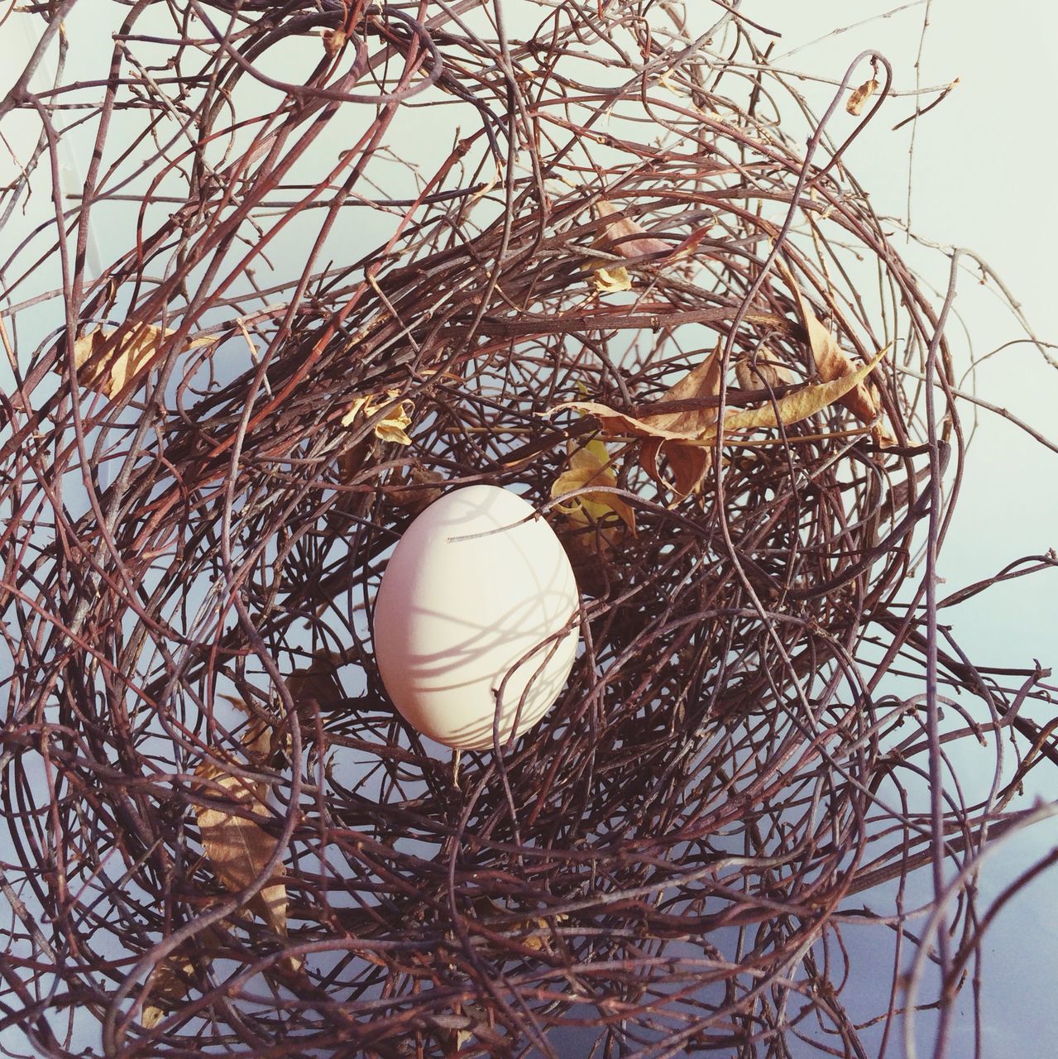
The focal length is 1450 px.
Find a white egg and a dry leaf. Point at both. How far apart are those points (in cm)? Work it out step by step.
White egg: pixel (476, 619), depth ≈ 30.5 cm
Dry leaf: pixel (732, 419), depth ≈ 31.0 cm
Gap across the image ≈ 6.9 cm
Depth gap = 31.0 - 30.5 = 0.5 cm
Total distance = sqrt(gap across the image^2 + depth gap^2) = sqrt(6.9^2 + 0.5^2) = 6.9 cm
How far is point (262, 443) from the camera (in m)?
0.319
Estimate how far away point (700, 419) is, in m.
0.316
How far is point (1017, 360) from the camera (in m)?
0.392
